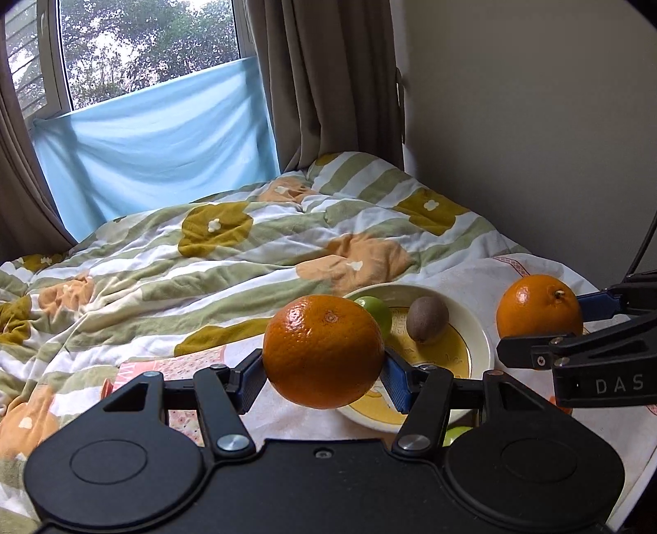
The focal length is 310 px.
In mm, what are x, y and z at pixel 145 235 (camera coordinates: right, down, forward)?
(-644, -180, 959)

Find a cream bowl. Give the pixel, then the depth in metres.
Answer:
[477, 328], 0.317 metres

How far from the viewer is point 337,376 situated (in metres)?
0.121

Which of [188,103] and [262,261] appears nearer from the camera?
[262,261]

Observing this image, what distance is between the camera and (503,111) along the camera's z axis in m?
0.772

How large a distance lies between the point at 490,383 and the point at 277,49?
1272mm

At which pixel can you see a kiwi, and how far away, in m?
(427, 319), 0.323 m

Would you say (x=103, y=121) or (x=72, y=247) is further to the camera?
(x=72, y=247)

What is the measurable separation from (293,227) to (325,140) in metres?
0.527

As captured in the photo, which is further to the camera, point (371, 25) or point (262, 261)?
point (371, 25)

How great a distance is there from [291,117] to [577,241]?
1142mm

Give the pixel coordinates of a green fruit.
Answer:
(380, 312)

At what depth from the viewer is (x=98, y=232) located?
3.406ft

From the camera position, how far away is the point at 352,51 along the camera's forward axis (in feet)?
3.412

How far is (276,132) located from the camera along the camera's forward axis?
1184mm

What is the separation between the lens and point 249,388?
0.381 feet

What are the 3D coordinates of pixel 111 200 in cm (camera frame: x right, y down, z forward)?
(-104.3, -41.3, 119.1)

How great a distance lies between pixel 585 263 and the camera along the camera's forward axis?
2.235ft

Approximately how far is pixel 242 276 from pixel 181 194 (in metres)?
0.845

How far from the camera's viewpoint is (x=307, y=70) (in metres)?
0.965
